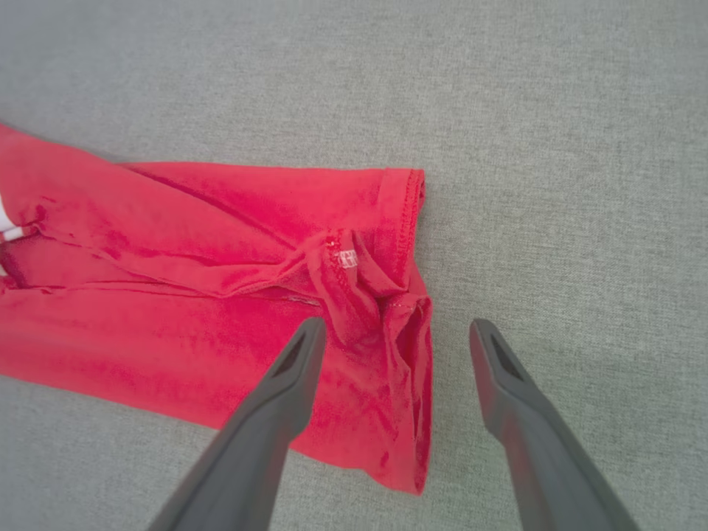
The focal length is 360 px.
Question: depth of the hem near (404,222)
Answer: 6.1 inches

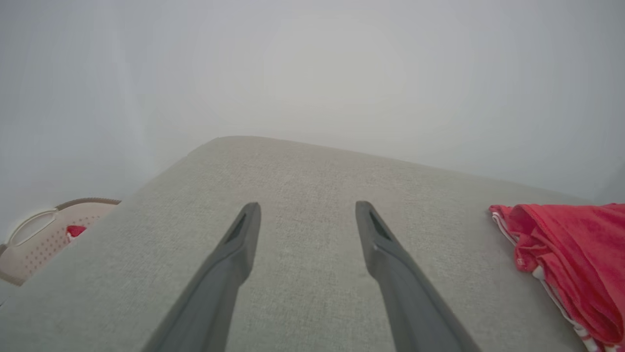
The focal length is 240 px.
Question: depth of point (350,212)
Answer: 11.4 inches

